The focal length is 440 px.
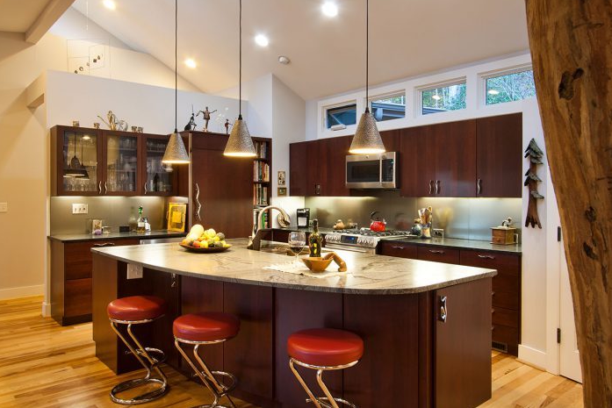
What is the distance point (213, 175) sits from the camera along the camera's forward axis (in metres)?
5.68

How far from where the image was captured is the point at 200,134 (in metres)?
5.55

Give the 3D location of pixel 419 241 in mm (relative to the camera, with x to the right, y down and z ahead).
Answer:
(1163, 387, 4559)

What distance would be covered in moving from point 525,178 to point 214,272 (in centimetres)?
277

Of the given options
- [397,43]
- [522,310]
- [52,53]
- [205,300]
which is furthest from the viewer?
[52,53]

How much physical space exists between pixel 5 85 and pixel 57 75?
124 centimetres

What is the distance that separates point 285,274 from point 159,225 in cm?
402

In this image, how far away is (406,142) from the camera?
5085mm

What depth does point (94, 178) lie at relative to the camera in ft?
17.1

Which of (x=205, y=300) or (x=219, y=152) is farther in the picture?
(x=219, y=152)

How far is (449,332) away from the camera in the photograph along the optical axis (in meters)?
2.31

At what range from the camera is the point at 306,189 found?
6.36 metres

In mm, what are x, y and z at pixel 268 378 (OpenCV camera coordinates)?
(-225, 1041, 2648)

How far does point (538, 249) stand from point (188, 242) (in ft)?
9.29

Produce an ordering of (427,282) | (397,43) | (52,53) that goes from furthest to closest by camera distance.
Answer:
(52,53)
(397,43)
(427,282)

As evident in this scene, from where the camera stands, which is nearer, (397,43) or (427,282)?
(427,282)

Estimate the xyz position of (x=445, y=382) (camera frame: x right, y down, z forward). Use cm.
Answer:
(72, 92, 228)

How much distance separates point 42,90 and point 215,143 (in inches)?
82.3

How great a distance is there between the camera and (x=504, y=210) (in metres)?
4.52

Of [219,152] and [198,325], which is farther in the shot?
[219,152]

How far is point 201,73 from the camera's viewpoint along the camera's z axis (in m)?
6.91

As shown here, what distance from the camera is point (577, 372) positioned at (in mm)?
3298

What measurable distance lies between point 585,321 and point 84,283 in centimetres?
493
